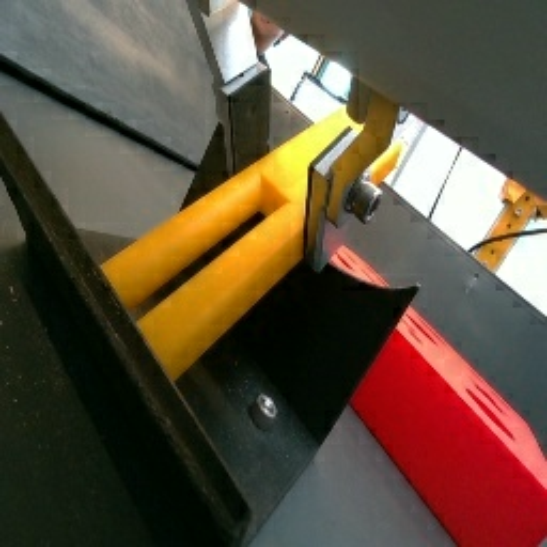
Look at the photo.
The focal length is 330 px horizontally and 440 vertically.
[INFO] farther of point (x=191, y=54) and point (x=56, y=351): point (x=191, y=54)
[INFO] depth at point (x=293, y=325) (cm): 16
[INFO] point (x=383, y=199) to point (x=22, y=325) straight line (cm): 55
[INFO] point (x=364, y=486) observed depth (cm): 17
[INFO] more remote of point (x=22, y=325) and point (x=84, y=18): point (x=84, y=18)
